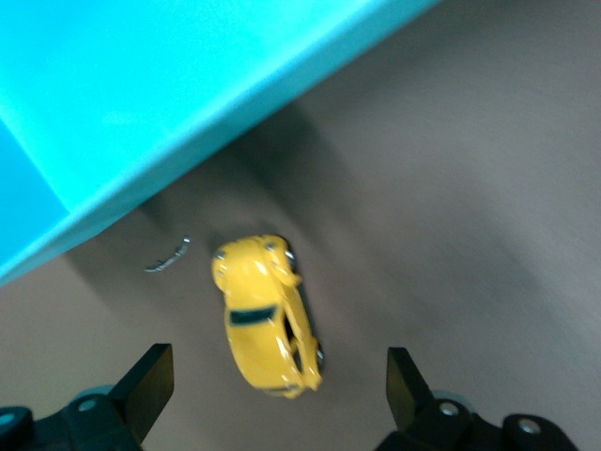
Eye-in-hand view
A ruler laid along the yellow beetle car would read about 103 mm.
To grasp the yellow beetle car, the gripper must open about 49 mm.
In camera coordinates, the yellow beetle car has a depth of 209 mm.
